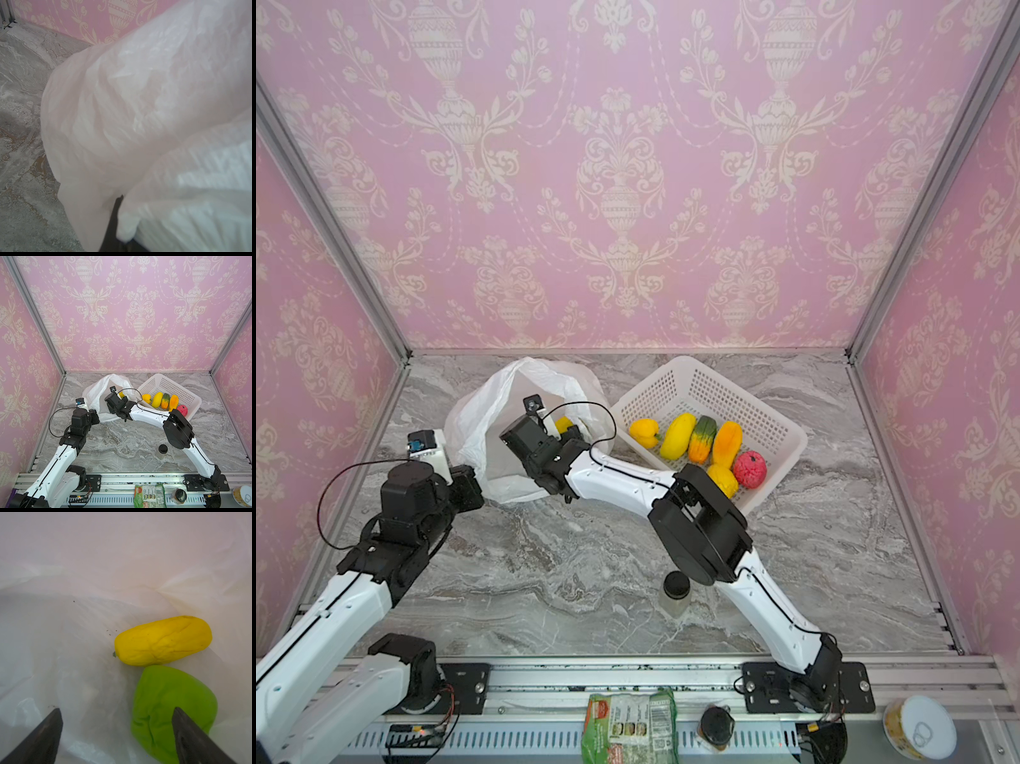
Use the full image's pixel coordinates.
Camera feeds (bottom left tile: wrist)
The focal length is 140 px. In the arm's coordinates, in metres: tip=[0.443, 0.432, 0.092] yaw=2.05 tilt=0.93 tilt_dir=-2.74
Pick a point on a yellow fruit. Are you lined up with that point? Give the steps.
Yellow fruit: pixel (163, 640)
Spot straight below the gripper: (107, 712)
Error right in the picture ≈ 0.058 m
Error up in the picture ≈ 0.066 m
Picture right, in the arm's axes = (cos(yaw), sin(yaw)) = (cos(2.05), sin(2.05)) = (-0.461, 0.887)
Picture up, in the arm's axes = (-sin(yaw), cos(yaw)) = (-0.887, -0.461)
Move = error right * picture right + error up * picture up = 0.058 * (-0.461, 0.887) + 0.066 * (-0.887, -0.461) = (-0.085, 0.021) m
Target = tip + move = (0.443, 0.432) + (-0.085, 0.021) = (0.358, 0.453) m
Length of the move = sqrt((-0.085)^2 + 0.021^2) = 0.088 m
Lined up (within 0.02 m)? 0.088 >= 0.02, so no
